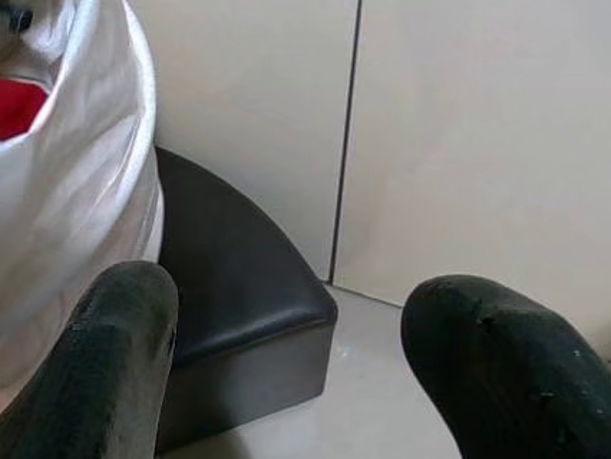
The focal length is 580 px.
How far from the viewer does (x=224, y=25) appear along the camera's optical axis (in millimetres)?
473

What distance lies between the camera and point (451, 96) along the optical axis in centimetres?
46.1

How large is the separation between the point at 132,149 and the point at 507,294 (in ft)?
1.06

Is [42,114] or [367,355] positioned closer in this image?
[42,114]

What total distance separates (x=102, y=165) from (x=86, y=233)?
43 mm

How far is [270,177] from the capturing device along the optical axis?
62.3 cm

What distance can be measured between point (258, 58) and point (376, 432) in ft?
1.66

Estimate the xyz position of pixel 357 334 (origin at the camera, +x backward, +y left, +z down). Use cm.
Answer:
(-81.8, -7.3, 15.0)

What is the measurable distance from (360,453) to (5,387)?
49.6 centimetres

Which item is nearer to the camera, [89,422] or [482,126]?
[89,422]

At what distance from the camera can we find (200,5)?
46.3cm

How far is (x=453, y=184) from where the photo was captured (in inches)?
21.22

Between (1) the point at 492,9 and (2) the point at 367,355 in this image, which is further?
(2) the point at 367,355

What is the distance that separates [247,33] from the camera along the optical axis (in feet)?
1.55

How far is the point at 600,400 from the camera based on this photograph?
6.4 cm

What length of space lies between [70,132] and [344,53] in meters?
0.24

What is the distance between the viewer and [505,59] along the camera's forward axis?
16.56 inches

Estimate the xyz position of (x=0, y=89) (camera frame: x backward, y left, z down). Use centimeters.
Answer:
(-34.1, 18.6, -8.5)

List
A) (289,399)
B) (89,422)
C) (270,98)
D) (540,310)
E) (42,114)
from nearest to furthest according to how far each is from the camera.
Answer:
(89,422), (540,310), (42,114), (270,98), (289,399)

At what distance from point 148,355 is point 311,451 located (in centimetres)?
71.8

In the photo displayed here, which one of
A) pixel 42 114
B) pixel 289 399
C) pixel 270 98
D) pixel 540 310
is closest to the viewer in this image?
pixel 540 310

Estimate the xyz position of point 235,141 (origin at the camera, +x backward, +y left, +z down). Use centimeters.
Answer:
(-59.0, 7.1, -8.9)

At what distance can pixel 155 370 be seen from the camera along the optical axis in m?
0.08
